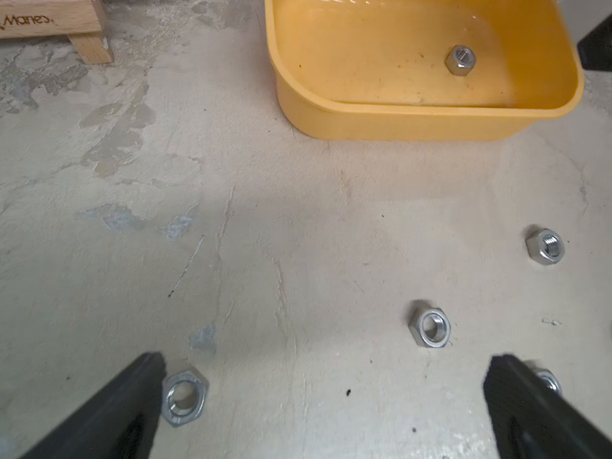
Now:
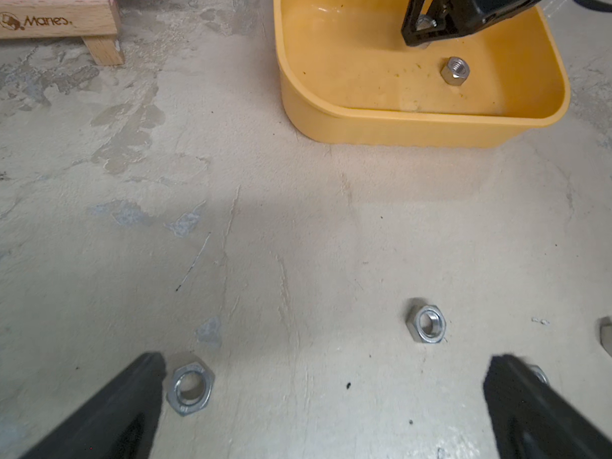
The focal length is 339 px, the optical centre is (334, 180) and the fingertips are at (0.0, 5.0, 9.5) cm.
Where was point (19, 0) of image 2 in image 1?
out of view
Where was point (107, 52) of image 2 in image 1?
[95, 50]
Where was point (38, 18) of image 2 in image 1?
[18, 17]
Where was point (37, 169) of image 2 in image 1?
[25, 173]
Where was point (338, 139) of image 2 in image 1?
[336, 135]
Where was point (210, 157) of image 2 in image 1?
[203, 157]
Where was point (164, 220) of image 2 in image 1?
[156, 223]
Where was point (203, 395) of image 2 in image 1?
[196, 405]
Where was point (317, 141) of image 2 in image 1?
[314, 137]
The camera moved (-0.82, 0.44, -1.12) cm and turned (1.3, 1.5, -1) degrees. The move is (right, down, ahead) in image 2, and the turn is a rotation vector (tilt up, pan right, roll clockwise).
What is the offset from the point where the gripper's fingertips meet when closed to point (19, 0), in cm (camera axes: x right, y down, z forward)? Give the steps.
Match in image 1: out of view, so can't triangulate
Estimated depth: about 20.0 cm
Right of the camera: about -18.6 cm
Down from the camera: about -10.0 cm
From the fingertips = (right, down, depth) - fingertips = (-18.6, -10.0, 20.0) - (0.0, 5.0, 9.5) = (-18.6, -15.0, 10.5) cm
Between the fingers? no
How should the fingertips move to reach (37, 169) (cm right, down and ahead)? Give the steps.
Match in image 1: (25, 173)
Lens distortion: small
Corrected for the turn = (25, 173) rotated by (-1.3, -1.5, 1) degrees = (9, 175)
Shift in x = 9 - 37 = -28 px
Pixels from centre = 9 - 334 = -325 px
Depth = (focal length * move right - pixels from centre * move ahead) / shift = (339 * (-0.82) - (-325) * (-1.12)) / (-28) = (-277.98 - 364) / (-28) = -641.98 / (-28) = 22.9 cm
Right of the camera = (x - centre x) * depth / focal length = (37 - 334) * 22.9 / 339 = -20.1 cm
Down from the camera = (y - centre y) * depth / focal length = (169 - 180) * 22.9 / 339 = -0.7 cm
From the fingertips = (right, down, depth) - fingertips = (-20.1, -0.7, 22.9) - (0.0, 5.0, 9.5) = (-20.1, -5.7, 13.4) cm
Between the fingers? no
